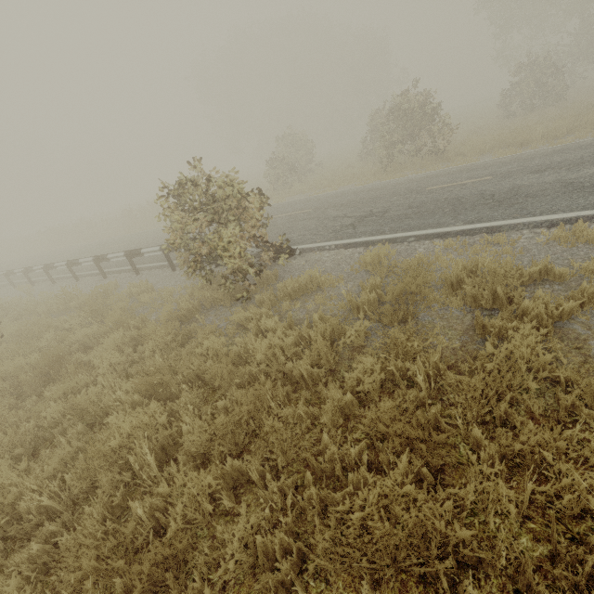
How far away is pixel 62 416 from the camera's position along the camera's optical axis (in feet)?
15.1

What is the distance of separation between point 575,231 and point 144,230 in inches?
891

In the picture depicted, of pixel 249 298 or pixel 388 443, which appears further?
pixel 249 298

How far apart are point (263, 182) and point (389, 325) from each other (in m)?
26.8

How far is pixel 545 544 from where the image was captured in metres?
2.10

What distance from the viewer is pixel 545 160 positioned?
885 cm

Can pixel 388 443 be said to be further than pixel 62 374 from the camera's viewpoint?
No

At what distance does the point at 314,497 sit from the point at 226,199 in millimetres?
5317

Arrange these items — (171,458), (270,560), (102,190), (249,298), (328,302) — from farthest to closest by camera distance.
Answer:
(102,190), (249,298), (328,302), (171,458), (270,560)

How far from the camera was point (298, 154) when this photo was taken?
2231cm

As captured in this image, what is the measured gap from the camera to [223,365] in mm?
4074

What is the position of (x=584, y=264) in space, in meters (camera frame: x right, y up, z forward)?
(4.03, 0.45, 4.16)

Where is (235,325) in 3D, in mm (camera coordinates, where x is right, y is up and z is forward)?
(-1136, -521, 5465)

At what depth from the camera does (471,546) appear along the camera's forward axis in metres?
1.98

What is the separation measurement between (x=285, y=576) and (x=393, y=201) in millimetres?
9278

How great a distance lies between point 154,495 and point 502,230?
7.16 metres

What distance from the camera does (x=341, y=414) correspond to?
3.42 m

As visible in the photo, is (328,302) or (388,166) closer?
(328,302)

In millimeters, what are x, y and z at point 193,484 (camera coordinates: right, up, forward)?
(-919, -1660, 2637)

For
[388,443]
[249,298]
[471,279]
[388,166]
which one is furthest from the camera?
[388,166]

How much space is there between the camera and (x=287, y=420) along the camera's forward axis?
3.53 m

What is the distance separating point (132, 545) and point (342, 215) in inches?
351
